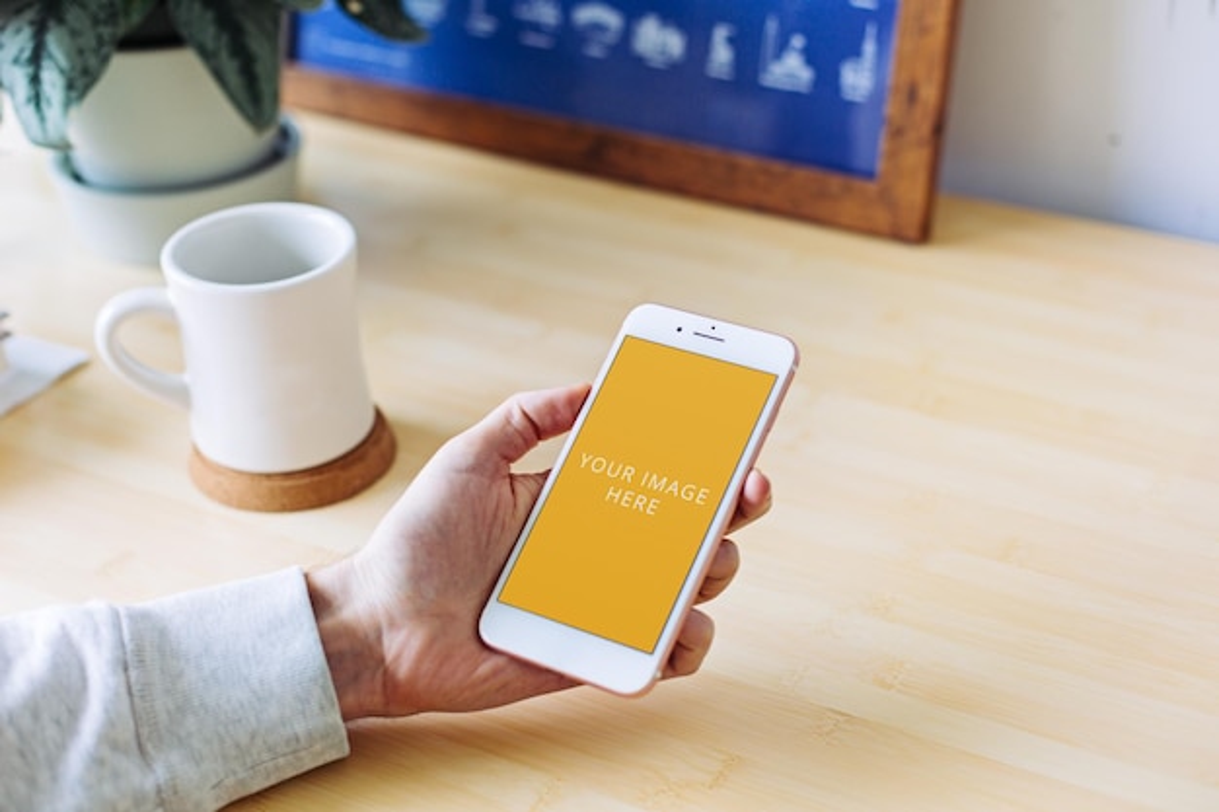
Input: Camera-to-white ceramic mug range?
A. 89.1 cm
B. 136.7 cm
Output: A
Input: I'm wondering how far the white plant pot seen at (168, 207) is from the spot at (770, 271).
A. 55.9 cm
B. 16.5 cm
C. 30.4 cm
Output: C
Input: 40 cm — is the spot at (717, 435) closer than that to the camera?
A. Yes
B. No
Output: B
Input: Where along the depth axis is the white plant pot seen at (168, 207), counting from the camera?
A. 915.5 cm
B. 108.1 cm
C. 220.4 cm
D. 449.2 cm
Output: B
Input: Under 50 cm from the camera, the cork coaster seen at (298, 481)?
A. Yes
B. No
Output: B
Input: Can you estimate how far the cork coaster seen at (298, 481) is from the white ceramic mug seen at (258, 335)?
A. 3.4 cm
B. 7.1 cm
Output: B
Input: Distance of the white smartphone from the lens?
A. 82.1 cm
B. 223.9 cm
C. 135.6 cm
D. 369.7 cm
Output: A
